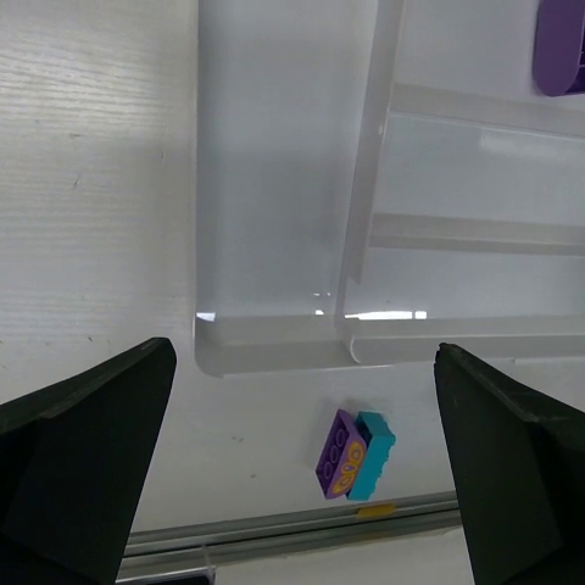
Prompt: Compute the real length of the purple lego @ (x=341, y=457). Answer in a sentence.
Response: It's 2.5 in long.

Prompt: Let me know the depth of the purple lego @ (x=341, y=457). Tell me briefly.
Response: Approximately 14.2 in.

